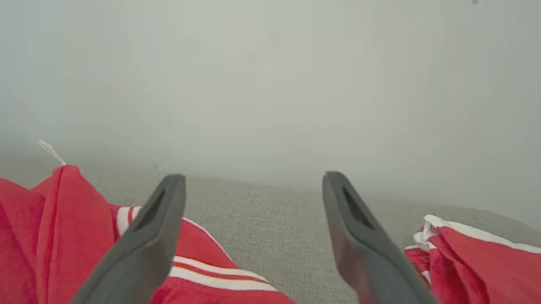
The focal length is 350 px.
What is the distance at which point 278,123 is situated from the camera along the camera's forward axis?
0.506m

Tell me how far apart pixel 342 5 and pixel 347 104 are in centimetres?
12.5

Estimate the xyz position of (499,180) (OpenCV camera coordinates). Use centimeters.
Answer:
(33.5, 4.2, 50.3)

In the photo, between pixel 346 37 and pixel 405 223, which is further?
pixel 346 37

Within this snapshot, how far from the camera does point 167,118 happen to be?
52.2 centimetres

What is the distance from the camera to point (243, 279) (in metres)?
0.223

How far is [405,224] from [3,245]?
1.129 ft

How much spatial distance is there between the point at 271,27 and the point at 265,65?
0.048 metres

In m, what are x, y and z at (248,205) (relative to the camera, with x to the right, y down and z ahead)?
(-0.024, 0.056, 0.363)

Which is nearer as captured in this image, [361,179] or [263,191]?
[263,191]

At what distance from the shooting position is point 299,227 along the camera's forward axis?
335 millimetres

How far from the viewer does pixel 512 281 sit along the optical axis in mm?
238

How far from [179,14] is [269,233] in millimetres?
309

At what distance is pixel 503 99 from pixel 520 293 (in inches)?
12.14

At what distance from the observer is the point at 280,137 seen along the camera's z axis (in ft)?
1.692

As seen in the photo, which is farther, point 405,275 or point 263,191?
point 263,191

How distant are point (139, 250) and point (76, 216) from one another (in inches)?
7.05

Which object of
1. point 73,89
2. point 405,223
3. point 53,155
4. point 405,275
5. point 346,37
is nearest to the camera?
point 405,275

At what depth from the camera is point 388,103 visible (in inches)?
18.67

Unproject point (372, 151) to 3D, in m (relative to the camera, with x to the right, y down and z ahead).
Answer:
(0.148, -0.001, 0.507)

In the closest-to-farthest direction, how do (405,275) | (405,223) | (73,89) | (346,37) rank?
(405,275) → (405,223) → (346,37) → (73,89)

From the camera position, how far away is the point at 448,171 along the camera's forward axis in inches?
19.93

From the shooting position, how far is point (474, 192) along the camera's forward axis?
51.8 centimetres
